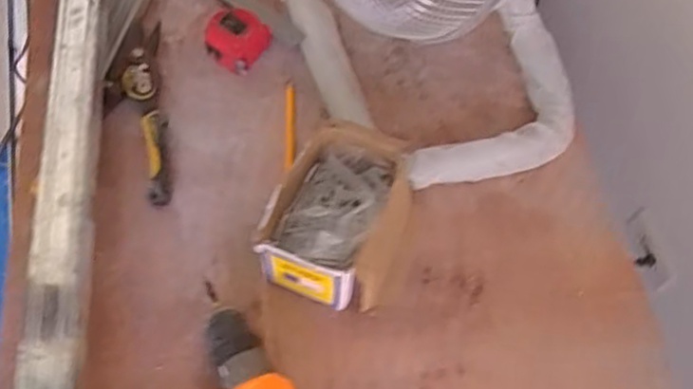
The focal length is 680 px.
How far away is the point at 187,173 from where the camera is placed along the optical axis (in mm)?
703

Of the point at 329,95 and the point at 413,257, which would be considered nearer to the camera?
the point at 413,257

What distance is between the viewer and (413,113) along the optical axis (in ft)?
2.424

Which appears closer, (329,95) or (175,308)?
(175,308)

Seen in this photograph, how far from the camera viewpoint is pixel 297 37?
0.758 metres

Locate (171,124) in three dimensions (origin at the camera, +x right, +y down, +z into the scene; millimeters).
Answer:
(-190, -76, 734)

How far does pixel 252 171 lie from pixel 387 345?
0.228 meters

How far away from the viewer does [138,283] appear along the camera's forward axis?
2.098 ft

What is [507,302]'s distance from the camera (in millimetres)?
631

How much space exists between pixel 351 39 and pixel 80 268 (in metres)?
0.389

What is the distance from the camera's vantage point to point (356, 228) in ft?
1.864

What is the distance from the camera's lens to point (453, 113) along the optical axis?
0.737 metres

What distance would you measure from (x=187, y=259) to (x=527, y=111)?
1.261 ft

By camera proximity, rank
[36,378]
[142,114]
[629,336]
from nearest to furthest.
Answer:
[36,378]
[629,336]
[142,114]

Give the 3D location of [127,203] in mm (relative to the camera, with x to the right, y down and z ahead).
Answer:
(-216, 9, 668)

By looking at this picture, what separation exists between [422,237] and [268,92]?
0.239 m

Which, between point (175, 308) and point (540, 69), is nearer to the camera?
point (175, 308)

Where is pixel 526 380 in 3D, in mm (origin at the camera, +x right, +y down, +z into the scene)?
(158, 164, 594)

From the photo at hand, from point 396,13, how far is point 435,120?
0.249 meters

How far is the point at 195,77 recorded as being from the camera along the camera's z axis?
763mm

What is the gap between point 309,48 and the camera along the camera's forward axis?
29.80 inches

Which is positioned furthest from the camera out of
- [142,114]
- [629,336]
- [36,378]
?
[142,114]

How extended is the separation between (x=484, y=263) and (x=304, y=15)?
345mm
